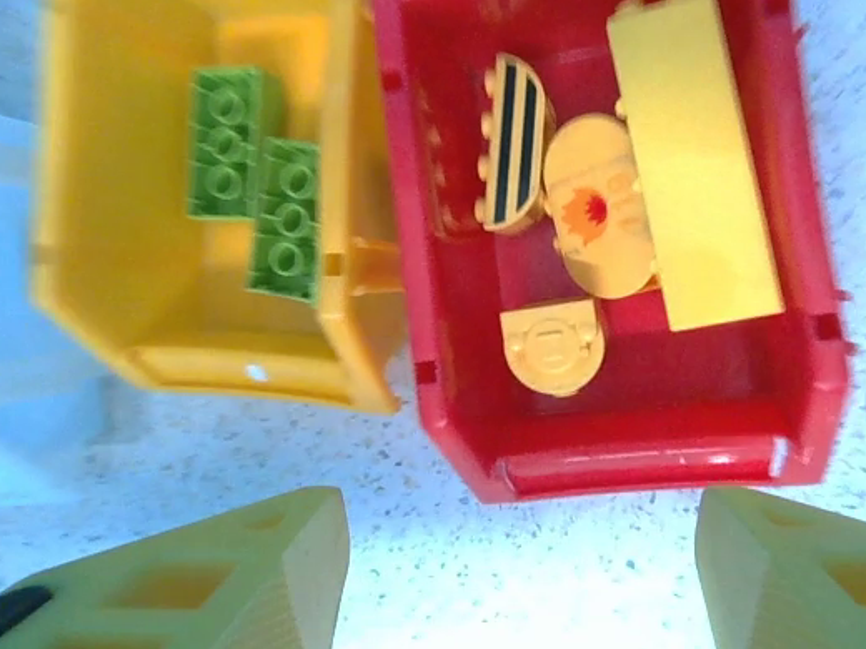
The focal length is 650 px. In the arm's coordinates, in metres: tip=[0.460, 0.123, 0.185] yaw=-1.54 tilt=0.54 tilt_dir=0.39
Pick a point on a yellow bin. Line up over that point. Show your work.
Yellow bin: pixel (92, 153)
Going straight down, the gripper lands at: (606, 382)
Offset right in the image ≈ -0.181 m
Offset up in the image ≈ 0.089 m
Image right, in the arm's axes = (cos(yaw), sin(yaw)) = (cos(-1.54), sin(-1.54)) = (0.031, -1.000)
Image up, in the arm's axes = (-sin(yaw), cos(yaw)) = (1.000, 0.031)
Move = offset right · image right + offset up · image up = -0.181 · (0.031, -1.000) + 0.089 · (1.000, 0.031) = (0.083, 0.184) m
Goal = tip + move = (0.460, 0.123) + (0.083, 0.184) = (0.543, 0.307) m
Distance to move = √(0.083² + 0.184²) = 0.202 m
Already lined up (within 0.02 m)? 0.202 ≥ 0.02, so no
